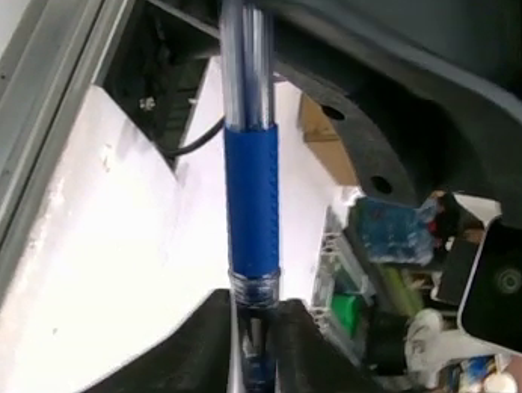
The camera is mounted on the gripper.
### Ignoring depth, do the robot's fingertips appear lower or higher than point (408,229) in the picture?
lower

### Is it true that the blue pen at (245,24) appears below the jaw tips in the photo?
no

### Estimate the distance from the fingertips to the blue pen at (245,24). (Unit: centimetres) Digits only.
7.4

